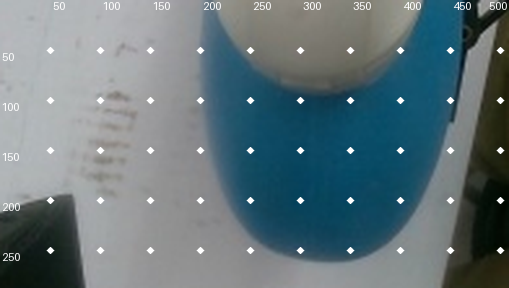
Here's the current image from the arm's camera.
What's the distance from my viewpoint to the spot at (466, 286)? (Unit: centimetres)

53.1 centimetres

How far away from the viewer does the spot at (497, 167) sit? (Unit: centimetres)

53.8 centimetres

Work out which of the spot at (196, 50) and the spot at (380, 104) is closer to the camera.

the spot at (380, 104)

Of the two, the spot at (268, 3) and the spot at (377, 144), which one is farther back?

the spot at (377, 144)

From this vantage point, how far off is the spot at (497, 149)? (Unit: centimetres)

52.4 centimetres

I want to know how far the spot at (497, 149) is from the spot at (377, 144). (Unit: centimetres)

46.3 centimetres

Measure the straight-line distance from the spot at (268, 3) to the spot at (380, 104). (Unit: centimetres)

3.1 centimetres

